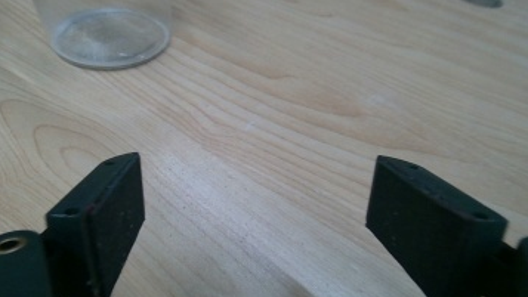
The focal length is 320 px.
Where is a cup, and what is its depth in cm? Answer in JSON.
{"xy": [105, 21], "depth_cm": 16.8}
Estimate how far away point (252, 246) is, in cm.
13.1
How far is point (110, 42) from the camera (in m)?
0.178
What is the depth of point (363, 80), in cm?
21.0
